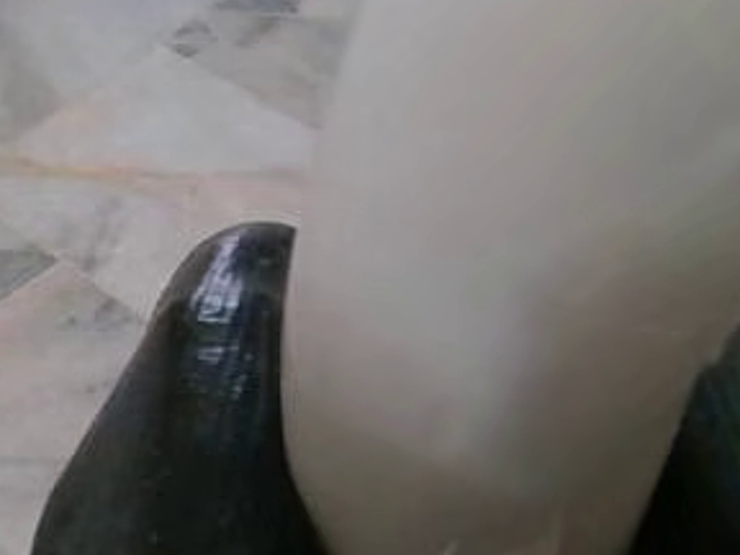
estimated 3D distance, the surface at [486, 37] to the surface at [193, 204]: 100.3 cm
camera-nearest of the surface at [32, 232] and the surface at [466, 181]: the surface at [466, 181]
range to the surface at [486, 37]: 7.2 cm
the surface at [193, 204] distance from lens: 105.6 cm
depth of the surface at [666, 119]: 6.9 cm
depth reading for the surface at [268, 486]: 5.9 cm
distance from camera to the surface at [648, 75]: 6.9 cm
